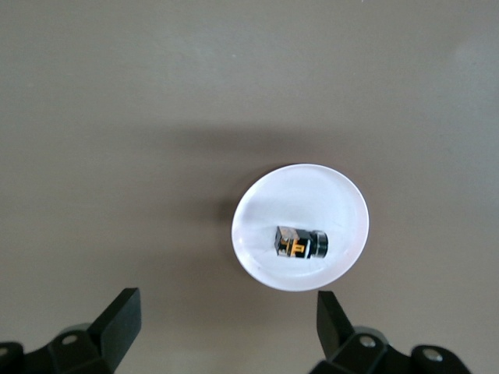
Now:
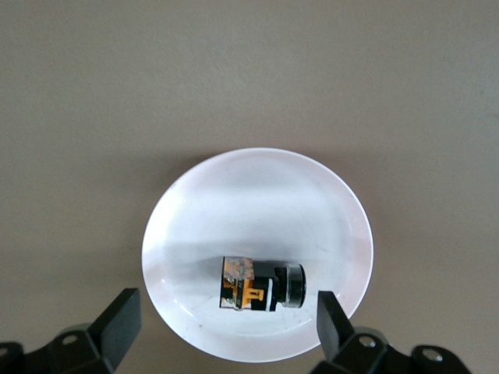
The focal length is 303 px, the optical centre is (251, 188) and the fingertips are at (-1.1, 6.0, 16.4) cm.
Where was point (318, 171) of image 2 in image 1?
[339, 178]
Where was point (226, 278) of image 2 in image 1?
[283, 238]
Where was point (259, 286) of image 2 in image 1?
[302, 243]
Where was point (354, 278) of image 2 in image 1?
[355, 243]
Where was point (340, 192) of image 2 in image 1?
[351, 191]
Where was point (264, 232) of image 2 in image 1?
[303, 212]
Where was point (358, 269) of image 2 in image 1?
[358, 238]
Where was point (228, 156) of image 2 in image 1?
[286, 168]
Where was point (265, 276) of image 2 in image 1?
[305, 238]
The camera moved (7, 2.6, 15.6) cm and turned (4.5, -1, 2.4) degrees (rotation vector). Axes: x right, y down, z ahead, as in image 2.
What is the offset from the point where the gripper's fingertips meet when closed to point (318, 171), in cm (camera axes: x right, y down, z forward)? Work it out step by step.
In image 1: (339, 178)
Lens distortion: small
Corrected for the turn = (339, 178) rotated by (-4.5, 1, -2.4) degrees = (345, 198)
Parallax in x = 345 − 318 = 27 px
Pixels from centre = 345 − 251 = 94 px
Depth = (focal length × move right − pixels from centre × move ahead) / parallax = (303 × 7 − 94 × 15.6) / 27 = (2121 − 1466.4) / 27 = 654.6 / 27 = 24.2 cm
Right of the camera = (x − centre x) × depth / focal length = (318 − 251) × 24.2 / 303 = 5.4 cm
Down from the camera = (y − centre y) × depth / focal length = (171 − 188) × 24.2 / 303 = -1.4 cm
Offset = (right, down, depth) − fingertips = (5.4, -1.4, 24.2) − (-1.1, 6.0, 16.4) = (6.5, -7.4, 7.8) cm
Is that point where the fingertips would close? no
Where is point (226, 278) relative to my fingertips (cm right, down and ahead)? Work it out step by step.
In image 1: (283, 238)
Lens distortion: small
Corrected for the turn = (283, 238) rotated by (-4.5, 1, -2.4) degrees = (292, 261)
Parallax in x = 292 − 226 = 66 px
Pixels from centre = 292 − 251 = 41 px
Depth = (focal length × move right − pixels from centre × move ahead) / parallax = (303 × 7 − 41 × 15.6) / 66 = (2121 − 639.6) / 66 = 1481.4 / 66 = 22.4 cm
Right of the camera = (x − centre x) × depth / focal length = (226 − 251) × 22.4 / 303 = -1.8 cm
Down from the camera = (y − centre y) × depth / focal length = (278 − 188) × 22.4 / 303 = 6.7 cm
Offset = (right, down, depth) − fingertips = (-1.8, 6.7, 22.4) − (-1.1, 6.0, 16.4) = (-0.7, 0.7, 6.0) cm
Is that point where the fingertips would close? no
